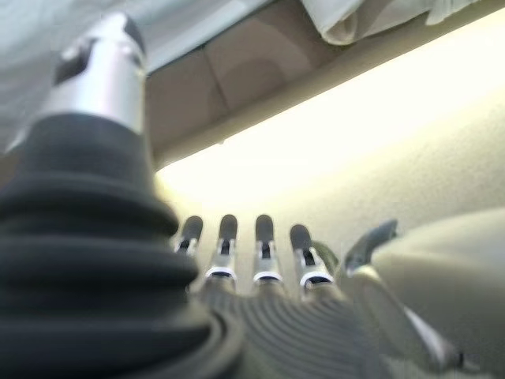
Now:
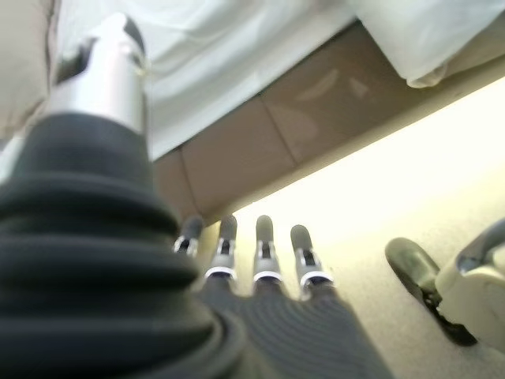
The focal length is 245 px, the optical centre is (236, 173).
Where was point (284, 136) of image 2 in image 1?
[222, 85]
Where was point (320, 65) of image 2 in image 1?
[258, 21]
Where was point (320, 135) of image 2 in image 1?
[253, 85]
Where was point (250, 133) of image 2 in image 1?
[191, 82]
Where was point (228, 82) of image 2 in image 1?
[171, 28]
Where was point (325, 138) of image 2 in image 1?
[257, 88]
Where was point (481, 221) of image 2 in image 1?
[385, 175]
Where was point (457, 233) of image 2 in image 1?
[365, 185]
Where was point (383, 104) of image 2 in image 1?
[307, 59]
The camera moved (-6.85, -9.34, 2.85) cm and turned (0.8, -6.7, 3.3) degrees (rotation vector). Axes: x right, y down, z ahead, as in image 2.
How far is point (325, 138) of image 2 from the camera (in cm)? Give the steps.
Same point in image 1: (257, 88)
Lens distortion: small
Without the rotation = (257, 88) rotated by (-0.8, 6.7, -3.3) degrees = (281, 89)
Parallax in y = 89 - 138 = -49 px
Pixels from centre = 89 - 173 = -84 px
Depth = (focal length * move down - pixels from centre * move ahead) / parallax = (245 * (-9.34) - (-84) * 2.85) / (-49) = (-2288.3 - (-239.4)) / (-49) = -2048.9 / (-49) = 41.8 cm
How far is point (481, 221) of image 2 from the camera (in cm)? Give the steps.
Same point in image 1: (385, 175)
Lens distortion: too large to triangulate
Depth: about 45.3 cm
